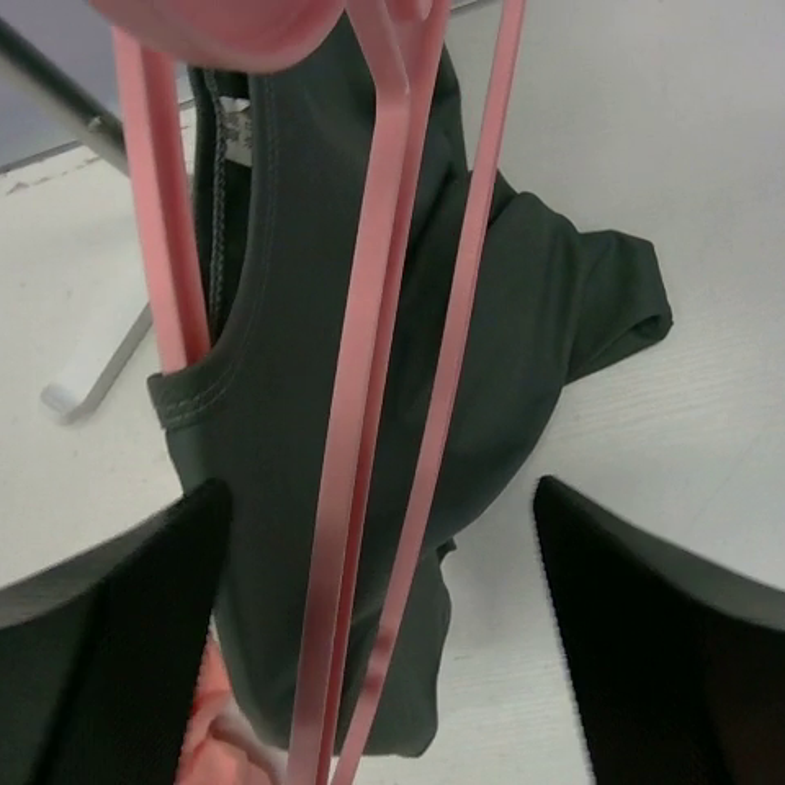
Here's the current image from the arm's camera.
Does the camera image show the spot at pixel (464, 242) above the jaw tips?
Yes

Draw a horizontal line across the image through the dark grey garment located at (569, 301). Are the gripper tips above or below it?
Below

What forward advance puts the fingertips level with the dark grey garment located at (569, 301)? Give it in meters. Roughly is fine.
About 0.21 m

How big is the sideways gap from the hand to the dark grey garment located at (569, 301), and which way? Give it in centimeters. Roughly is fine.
Right by 11 cm

